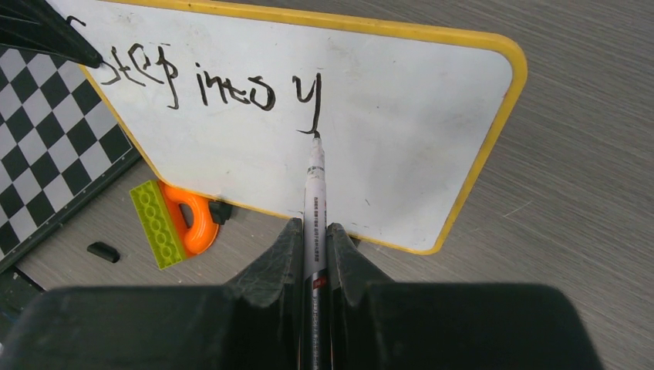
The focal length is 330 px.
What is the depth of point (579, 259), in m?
0.299
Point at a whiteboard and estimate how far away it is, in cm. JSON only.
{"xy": [409, 94], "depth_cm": 17.8}
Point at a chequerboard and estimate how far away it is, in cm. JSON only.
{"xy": [66, 149], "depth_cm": 40.8}
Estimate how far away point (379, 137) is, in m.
0.210
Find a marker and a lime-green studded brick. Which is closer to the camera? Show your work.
Marker: at (316, 339), depth ~ 9.5 cm
Lime-green studded brick: at (146, 196), depth ~ 37.3 cm
Depths: 9.5 < 37.3
Closer to the camera: marker
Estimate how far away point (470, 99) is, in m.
0.168
